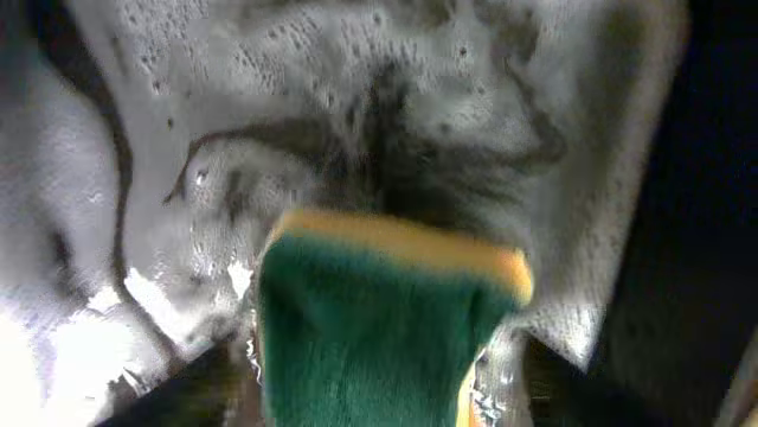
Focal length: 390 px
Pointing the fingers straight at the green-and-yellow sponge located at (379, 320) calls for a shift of 0.1 centimetres right and 1.7 centimetres up.
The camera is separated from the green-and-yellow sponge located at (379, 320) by 8.0 centimetres.
